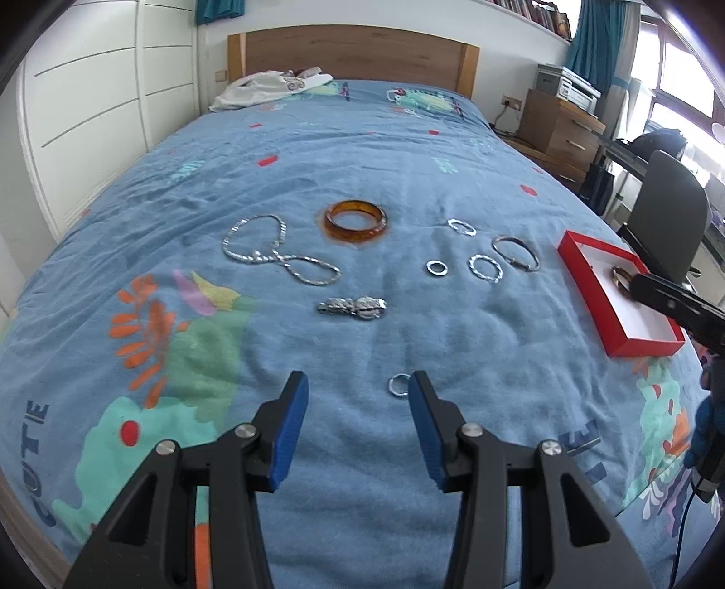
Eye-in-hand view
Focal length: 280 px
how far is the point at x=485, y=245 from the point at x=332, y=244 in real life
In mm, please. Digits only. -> 186
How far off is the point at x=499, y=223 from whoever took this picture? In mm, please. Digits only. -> 358
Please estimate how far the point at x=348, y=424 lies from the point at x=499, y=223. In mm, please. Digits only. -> 343
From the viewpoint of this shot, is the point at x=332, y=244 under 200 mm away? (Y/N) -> N
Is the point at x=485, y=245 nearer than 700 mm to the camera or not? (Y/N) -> Y
